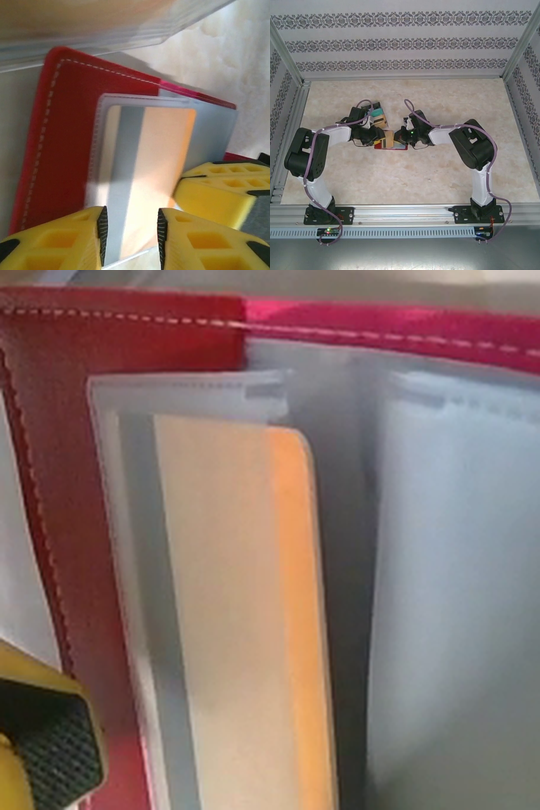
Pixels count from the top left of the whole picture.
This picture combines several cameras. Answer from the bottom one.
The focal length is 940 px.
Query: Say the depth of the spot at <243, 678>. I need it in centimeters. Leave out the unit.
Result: 10.5
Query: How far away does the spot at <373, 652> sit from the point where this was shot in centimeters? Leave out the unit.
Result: 8.8
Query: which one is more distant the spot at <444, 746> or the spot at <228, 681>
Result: spot at <228, 681>
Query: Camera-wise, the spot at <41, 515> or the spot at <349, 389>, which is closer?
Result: spot at <349, 389>
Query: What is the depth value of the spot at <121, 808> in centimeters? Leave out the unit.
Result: 16.2
